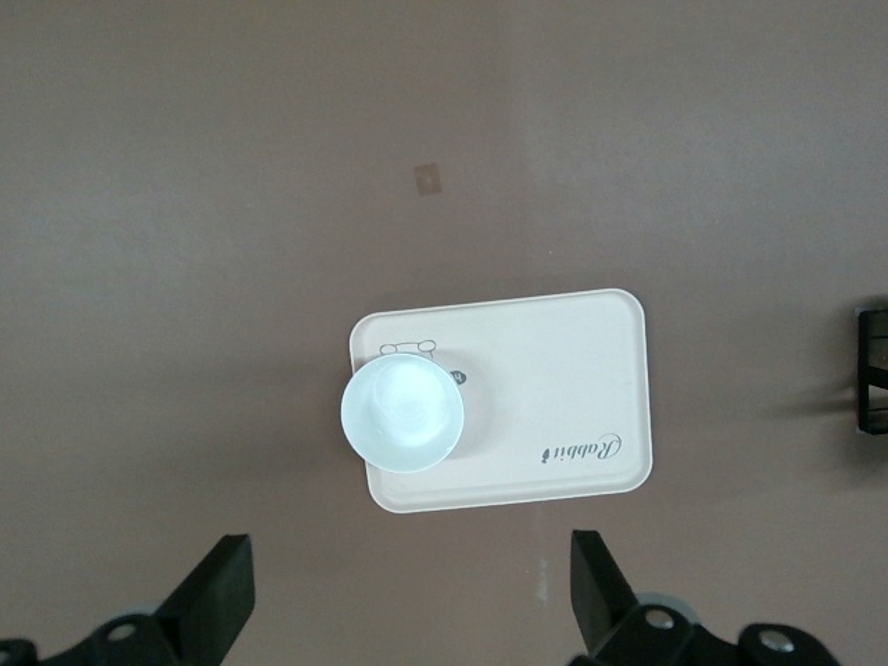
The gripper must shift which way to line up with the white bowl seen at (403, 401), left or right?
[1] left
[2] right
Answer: [1]
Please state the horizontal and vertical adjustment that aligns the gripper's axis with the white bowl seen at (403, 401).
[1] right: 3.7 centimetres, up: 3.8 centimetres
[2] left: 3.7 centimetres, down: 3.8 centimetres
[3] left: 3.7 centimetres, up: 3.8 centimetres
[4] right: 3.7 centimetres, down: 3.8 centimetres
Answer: [2]
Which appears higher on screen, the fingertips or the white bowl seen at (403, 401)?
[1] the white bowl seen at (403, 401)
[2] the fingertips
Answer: [1]
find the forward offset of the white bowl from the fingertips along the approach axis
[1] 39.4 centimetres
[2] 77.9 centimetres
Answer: [1]
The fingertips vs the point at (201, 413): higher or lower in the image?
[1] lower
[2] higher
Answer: [1]
